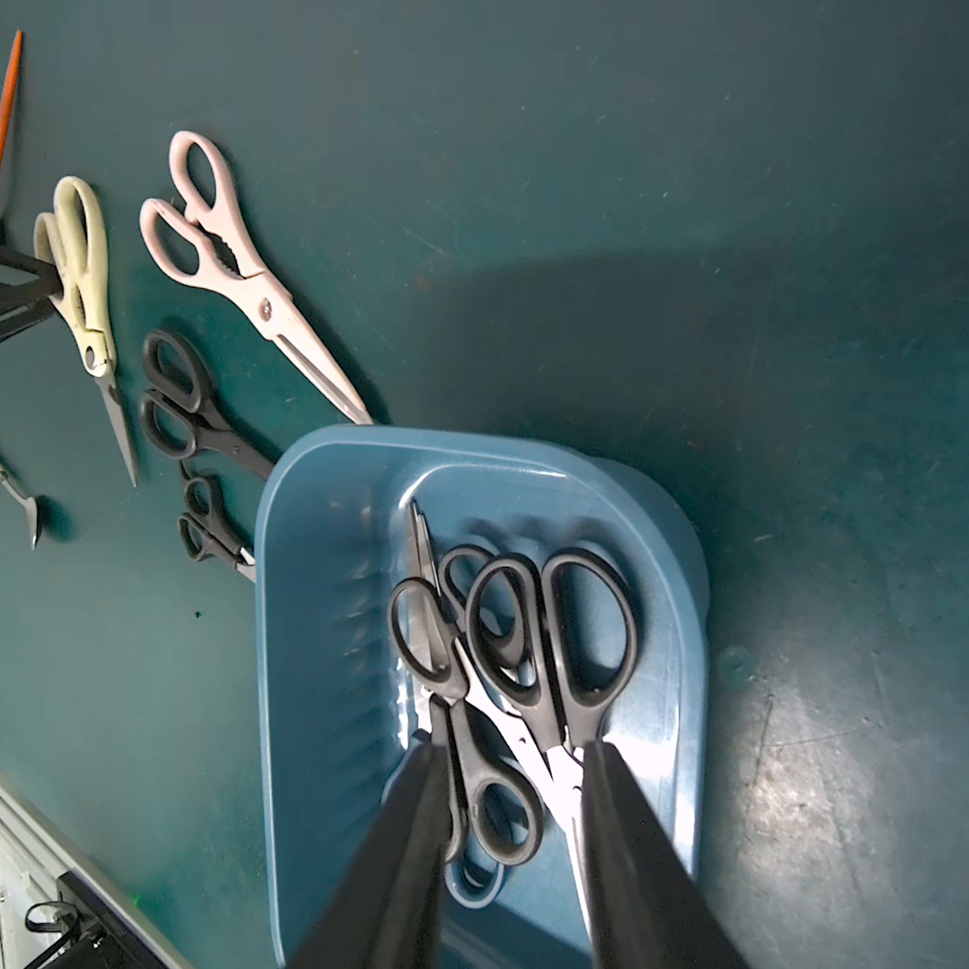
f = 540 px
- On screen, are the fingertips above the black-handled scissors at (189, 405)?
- No.
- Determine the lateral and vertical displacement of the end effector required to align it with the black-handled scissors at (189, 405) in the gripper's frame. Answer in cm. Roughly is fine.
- Left by 18 cm / down by 2 cm.
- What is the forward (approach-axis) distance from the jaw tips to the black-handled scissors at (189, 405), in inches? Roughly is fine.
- 10 in.
